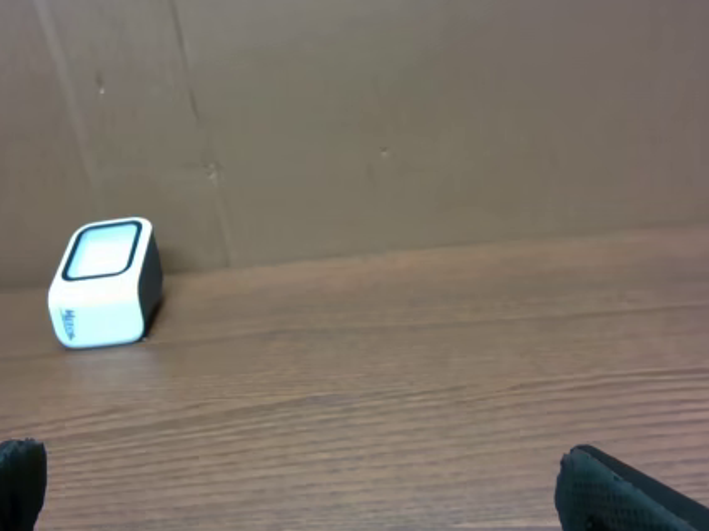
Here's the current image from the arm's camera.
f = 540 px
dist the surface at (423,351) to the surface at (350,141)? I need it in millimetres.
253 millimeters
From where the camera is, is the surface at (191,209) the more distant one compared to the surface at (567,358)? True or false?
true
How much distance separates the camera from the surface at (236,271)? I need it in millimetres.
637 millimeters
